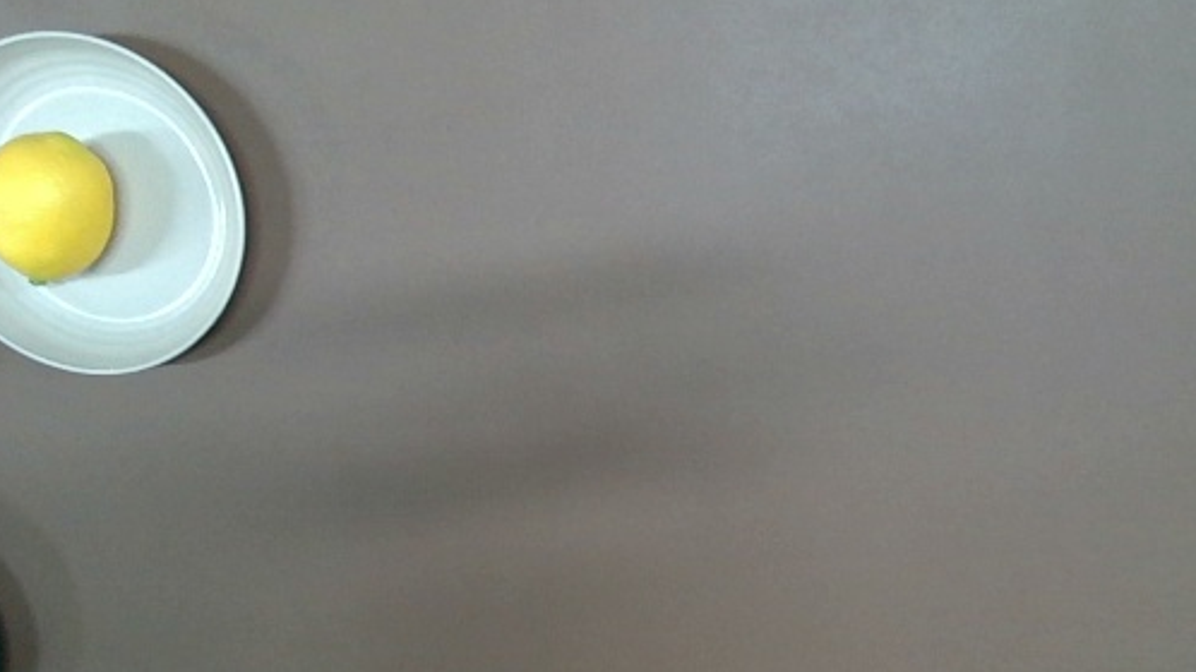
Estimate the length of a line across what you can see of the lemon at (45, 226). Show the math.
Real size ≈ 8.3 cm
Opposite edges: (45, 133), (45, 282)
Apparent size = 282 - 133 = 149 px
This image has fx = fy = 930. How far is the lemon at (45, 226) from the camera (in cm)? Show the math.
Depth = focal length * real size / apparent size = 930 * 8.3 / 149 = 51.8 cm
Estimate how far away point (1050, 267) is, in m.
0.543
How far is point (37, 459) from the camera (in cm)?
60.3
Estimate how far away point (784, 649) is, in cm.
60.7
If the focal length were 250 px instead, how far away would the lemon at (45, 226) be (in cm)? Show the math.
Depth = focal length * real size / apparent size = 250 * 8.3 / 149 = 13.9 cm
